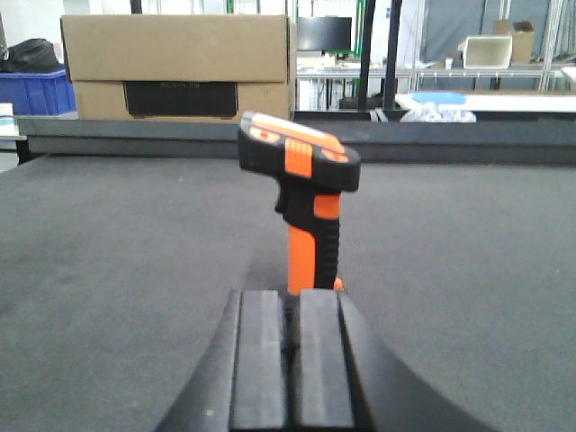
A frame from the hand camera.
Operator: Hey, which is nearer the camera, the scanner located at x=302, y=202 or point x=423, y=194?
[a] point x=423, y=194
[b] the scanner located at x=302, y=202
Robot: b
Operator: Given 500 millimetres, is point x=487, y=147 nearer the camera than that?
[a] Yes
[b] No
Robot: b
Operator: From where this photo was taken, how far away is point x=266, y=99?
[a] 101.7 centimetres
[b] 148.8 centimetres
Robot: a
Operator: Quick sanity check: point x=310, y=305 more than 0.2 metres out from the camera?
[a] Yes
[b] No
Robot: b
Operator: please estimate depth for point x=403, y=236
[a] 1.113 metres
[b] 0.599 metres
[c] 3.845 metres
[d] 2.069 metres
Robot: b
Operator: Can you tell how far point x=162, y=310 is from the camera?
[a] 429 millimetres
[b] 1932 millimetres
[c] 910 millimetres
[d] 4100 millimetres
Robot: a
